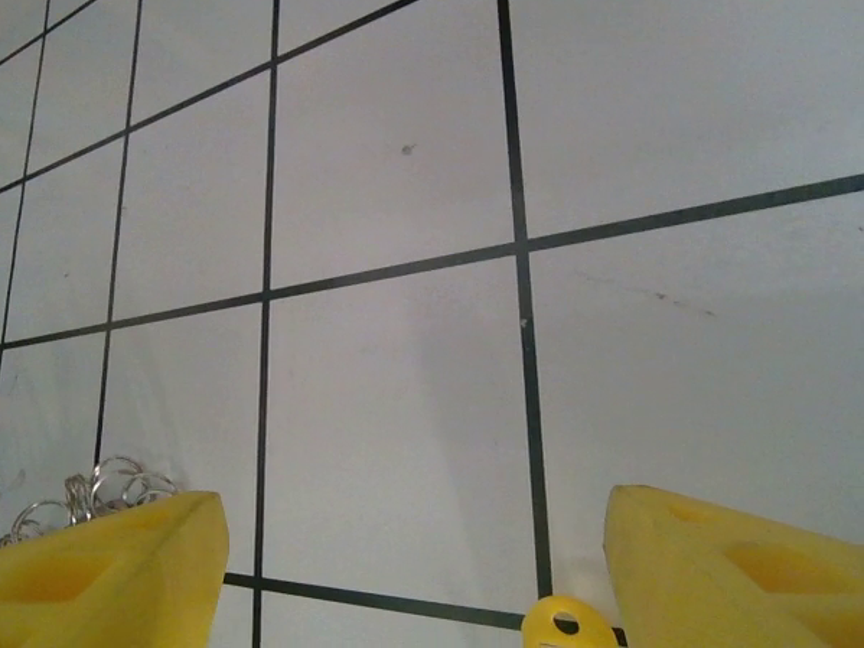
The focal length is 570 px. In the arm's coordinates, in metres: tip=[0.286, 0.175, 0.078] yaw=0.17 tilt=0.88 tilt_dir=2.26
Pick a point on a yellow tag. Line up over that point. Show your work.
Yellow tag: at (564, 625)
Going straight down, the gripper lands at: (548, 495)
Error right in the image ≈ 0.004 m
Error up in the image ≈ -0.029 m
Image right, in the arm's axes = (cos(yaw), sin(yaw)) = (cos(0.17), sin(0.17)) = (0.986, 0.169)
Image up, in the arm's axes = (-sin(yaw), cos(yaw)) = (-0.169, 0.986)
Move = error right · image right + error up · image up = 0.004 · (0.986, 0.169) + (-0.029) · (-0.169, 0.986) = (0.009, -0.028) m
New position = tip + move = (0.286, 0.175) + (0.009, -0.028) = (0.295, 0.147) m
Distance to move = √(0.009² + (-0.028)²) = 0.029 m
Lined up to begin with (within 0.02 m)? 0.029 ≥ 0.02, so no
